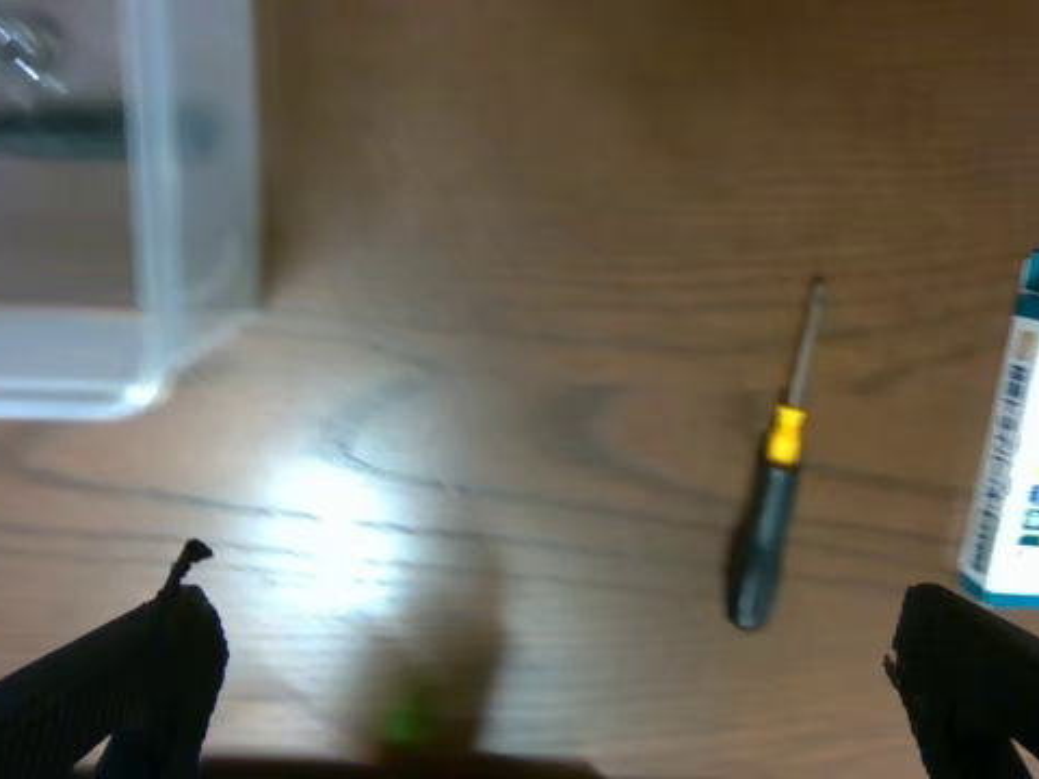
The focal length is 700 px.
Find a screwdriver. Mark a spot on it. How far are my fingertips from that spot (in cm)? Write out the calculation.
Where the fingertips would meet: pixel (550, 644), depth ~ 9.5 cm
Screwdriver: pixel (758, 548), depth ~ 29.3 cm
Ahead = object depth - fingertip depth = 29.3 - 9.5 = 19.8 cm
Right of the fingertips ~ 8.6 cm
Down from the fingertips ~ 3.3 cm
Straight-line distance = sqrt(ahead**2 + right**2 + down**2) = sqrt(19.8**2 + 8.6**2 + 3.3**2) = 21.8 cm
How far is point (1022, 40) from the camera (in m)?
0.26
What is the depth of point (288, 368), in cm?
28.7
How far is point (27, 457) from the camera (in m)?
0.29
